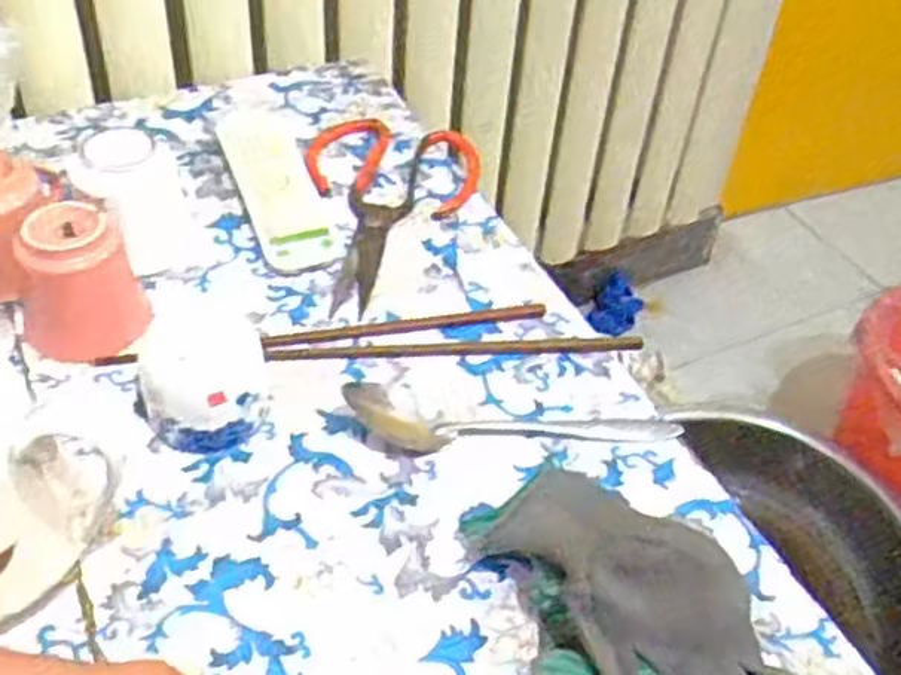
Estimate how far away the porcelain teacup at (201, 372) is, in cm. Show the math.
Edge pixels: (204, 307), (204, 454)
Physical span ≈ 7.2 cm
Span in the image = 454 - 307 = 147 px
Focal length ≈ 940 px
Depth = focal length * physical span / span in the image = 940 * 7.2 / 147 = 46.0 cm
